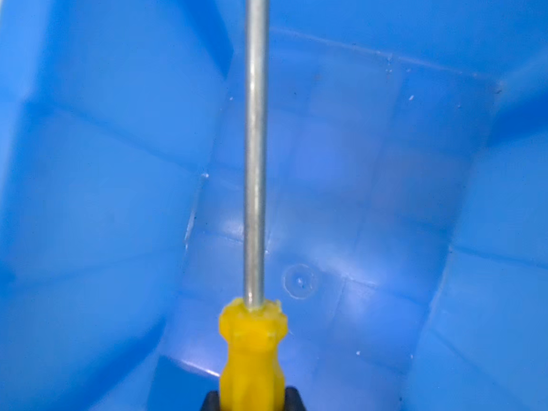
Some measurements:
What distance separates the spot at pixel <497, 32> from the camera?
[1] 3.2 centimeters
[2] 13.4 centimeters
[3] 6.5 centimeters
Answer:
[2] 13.4 centimeters
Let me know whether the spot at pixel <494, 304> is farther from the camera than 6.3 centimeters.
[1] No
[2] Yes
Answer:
[2] Yes
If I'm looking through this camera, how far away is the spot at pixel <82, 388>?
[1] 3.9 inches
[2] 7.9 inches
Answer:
[1] 3.9 inches
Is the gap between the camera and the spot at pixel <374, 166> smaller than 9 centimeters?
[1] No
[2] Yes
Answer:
[1] No
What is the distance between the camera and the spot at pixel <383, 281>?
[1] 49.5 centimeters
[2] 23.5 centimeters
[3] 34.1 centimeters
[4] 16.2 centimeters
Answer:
[4] 16.2 centimeters
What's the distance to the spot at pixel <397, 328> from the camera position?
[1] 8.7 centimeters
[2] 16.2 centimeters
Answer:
[2] 16.2 centimeters
